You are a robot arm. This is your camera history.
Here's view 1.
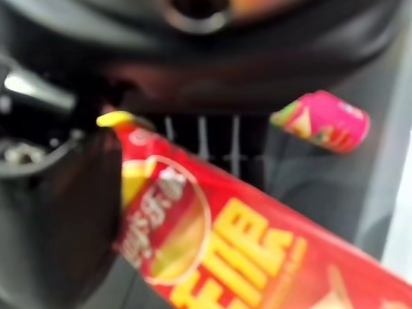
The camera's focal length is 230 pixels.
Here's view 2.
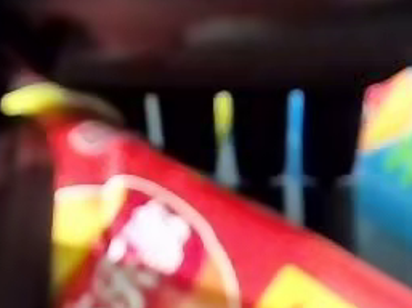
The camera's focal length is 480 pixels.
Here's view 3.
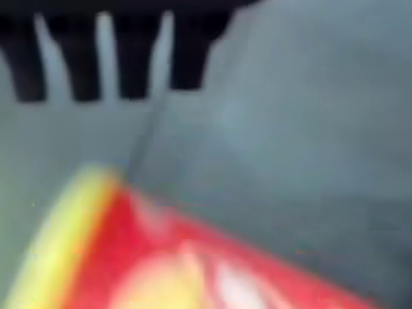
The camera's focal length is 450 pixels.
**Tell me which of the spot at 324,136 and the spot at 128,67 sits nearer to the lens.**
Of the spot at 324,136 and the spot at 128,67, the lower depth value goes to the spot at 128,67.

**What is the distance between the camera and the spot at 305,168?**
Along the camera's viewing axis, the spot at 305,168 is 29.7 cm out.

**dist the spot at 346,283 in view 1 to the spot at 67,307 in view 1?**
A straight line from the spot at 346,283 in view 1 to the spot at 67,307 in view 1 would be 8.8 cm long.

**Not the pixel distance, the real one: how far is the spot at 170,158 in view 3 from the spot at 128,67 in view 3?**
The segment joining the spot at 170,158 in view 3 and the spot at 128,67 in view 3 has a length of 19.6 cm.

